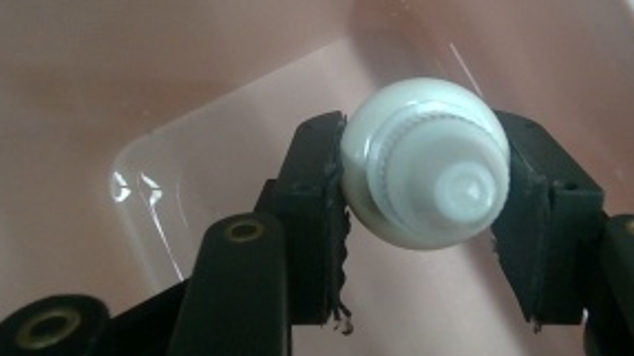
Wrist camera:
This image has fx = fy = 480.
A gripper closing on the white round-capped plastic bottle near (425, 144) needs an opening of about 28 millimeters.
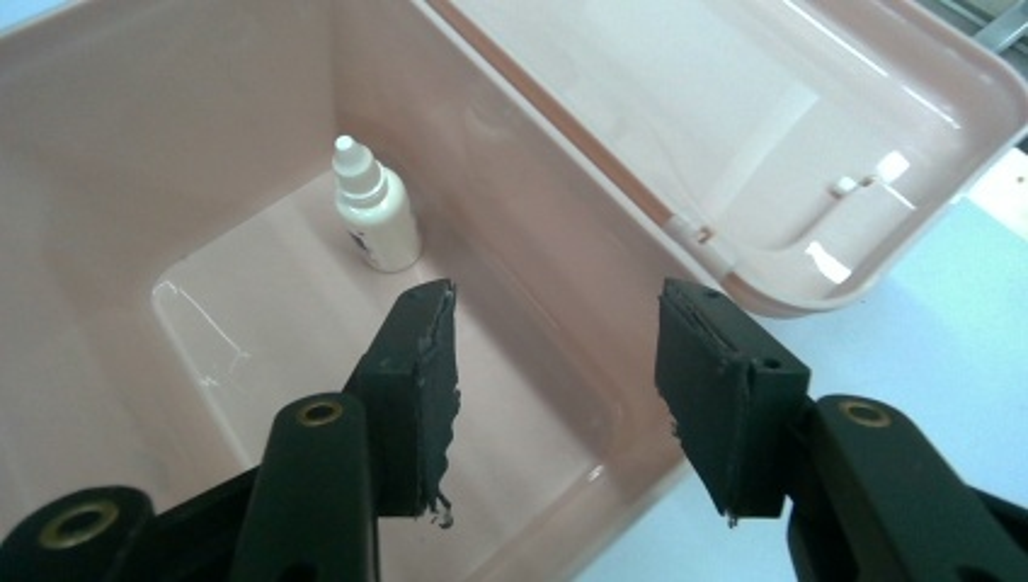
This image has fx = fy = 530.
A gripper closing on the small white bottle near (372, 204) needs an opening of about 28 millimeters.
